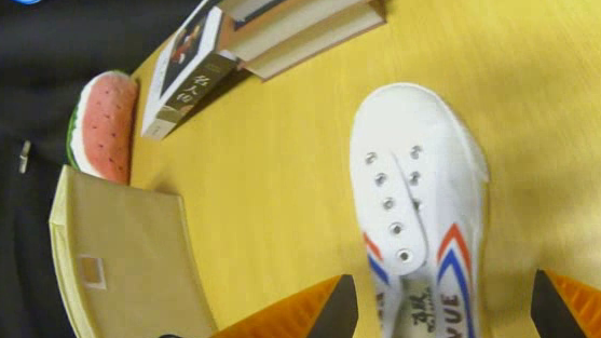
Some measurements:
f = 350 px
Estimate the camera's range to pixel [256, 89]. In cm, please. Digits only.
43.5

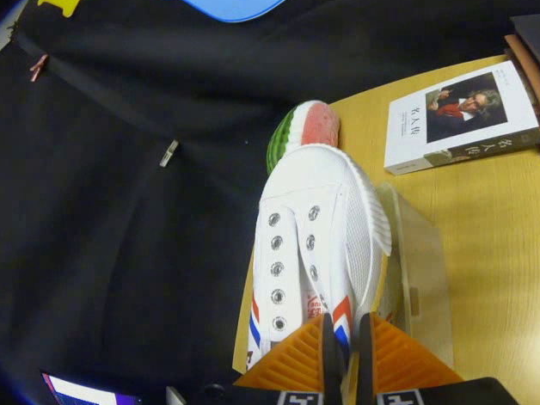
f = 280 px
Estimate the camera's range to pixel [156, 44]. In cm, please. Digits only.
71.1

